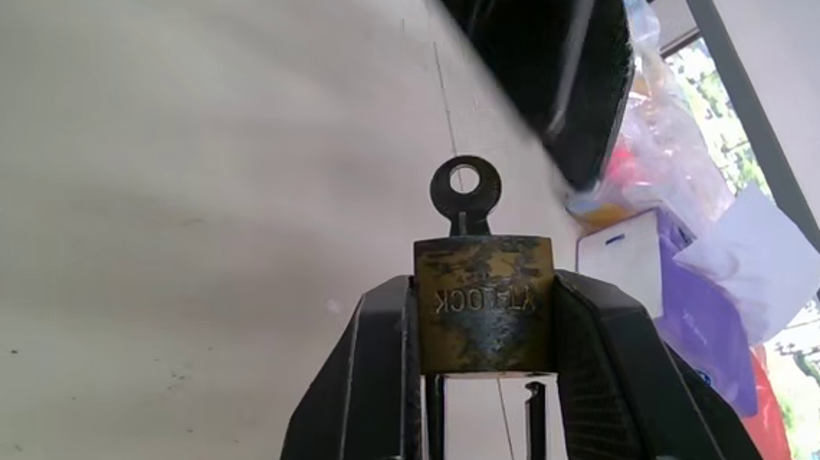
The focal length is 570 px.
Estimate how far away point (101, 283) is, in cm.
15.8
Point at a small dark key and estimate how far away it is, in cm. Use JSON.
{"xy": [463, 197], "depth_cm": 11.3}
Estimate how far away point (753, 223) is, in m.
0.375
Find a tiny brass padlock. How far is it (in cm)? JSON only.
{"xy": [481, 306], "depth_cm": 9.2}
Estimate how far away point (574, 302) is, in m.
0.084
